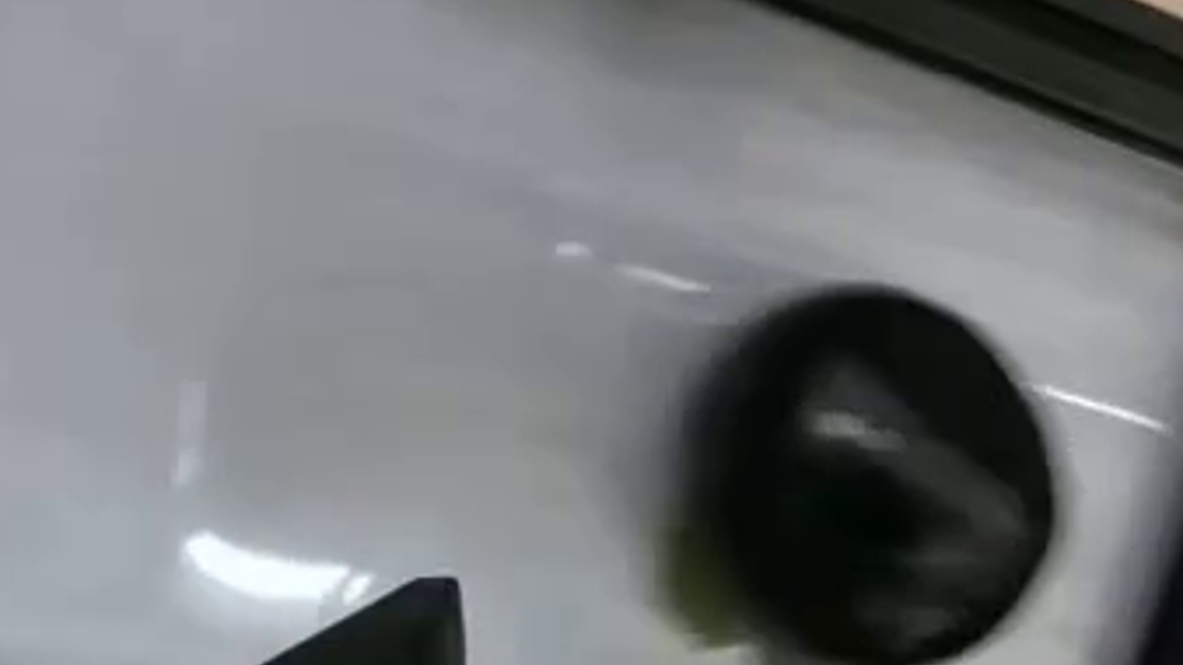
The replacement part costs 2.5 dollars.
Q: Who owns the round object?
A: The photo can't tell us that.
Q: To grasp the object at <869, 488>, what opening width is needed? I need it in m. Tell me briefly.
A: Measured across, the object at <869, 488> comes to 0.055 m.
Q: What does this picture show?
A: A blurry close-up shows a dark, shiny round object with a bit of yellow-green beside it on a glossy pale grey surface, with a dark pointed tip at the bottom edge.
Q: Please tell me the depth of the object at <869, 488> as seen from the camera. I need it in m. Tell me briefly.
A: The object at <869, 488> is at a depth of 0.175 m.
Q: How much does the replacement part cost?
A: 2.5 dollars
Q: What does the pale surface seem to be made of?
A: It looks like a smooth, glossy material, possibly plastic or a coated board.
